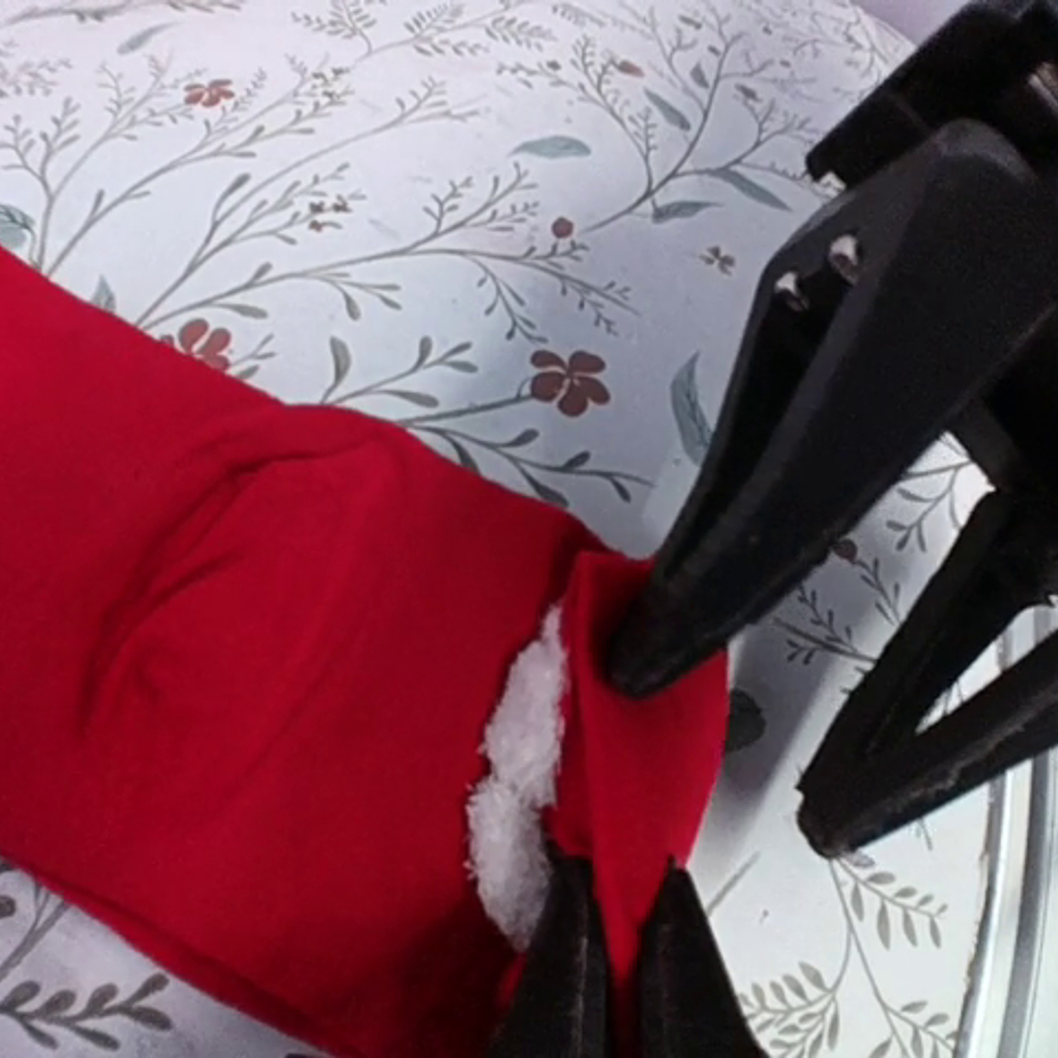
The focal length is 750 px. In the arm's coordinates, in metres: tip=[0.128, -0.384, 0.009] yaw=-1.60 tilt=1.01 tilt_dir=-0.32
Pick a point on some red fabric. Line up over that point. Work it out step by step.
Red fabric: pixel (228, 618)
Going straight down, the gripper lands at: (590, 899)
Offset right in the picture ≈ -0.058 m
Offset up in the picture ≈ 0.034 m
Picture right, in the arm's axes = (cos(yaw), sin(yaw)) = (cos(-1.60), sin(-1.60)) = (-0.029, -1.000)
Picture up, in the arm's axes = (-sin(yaw), cos(yaw)) = (1.000, -0.029)
Move = offset right × picture right + offset up × picture up = -0.058 × (-0.029, -1.000) + 0.034 × (1.000, -0.029) = (0.036, 0.057) m
Target = tip + move = (0.128, -0.384) + (0.036, 0.057) = (0.164, -0.327) m
Length of the move = √(0.036² + 0.057²) = 0.067 m
Already lined up (within 0.02 m)? 0.067 ≥ 0.02, so no
